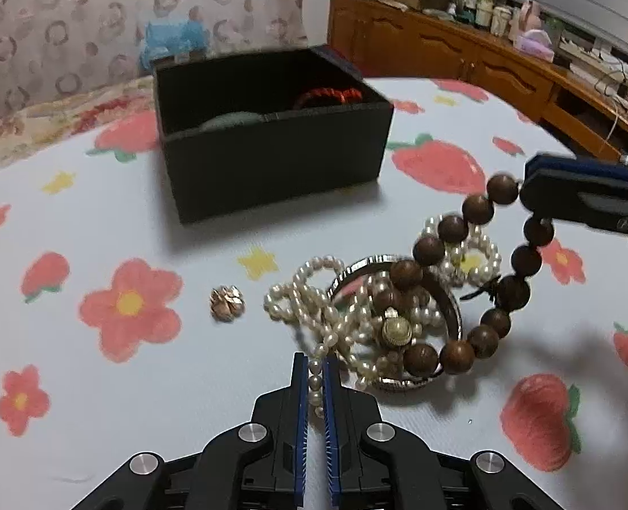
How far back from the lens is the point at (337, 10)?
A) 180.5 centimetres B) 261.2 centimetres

A

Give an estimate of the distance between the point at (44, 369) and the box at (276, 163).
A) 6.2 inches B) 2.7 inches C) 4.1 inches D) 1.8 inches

A

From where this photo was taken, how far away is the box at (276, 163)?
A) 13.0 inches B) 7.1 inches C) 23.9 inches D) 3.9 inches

B

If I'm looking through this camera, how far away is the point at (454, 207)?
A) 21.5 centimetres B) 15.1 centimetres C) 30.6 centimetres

A

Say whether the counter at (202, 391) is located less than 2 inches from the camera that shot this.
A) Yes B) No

B

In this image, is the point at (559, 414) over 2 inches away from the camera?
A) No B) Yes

B

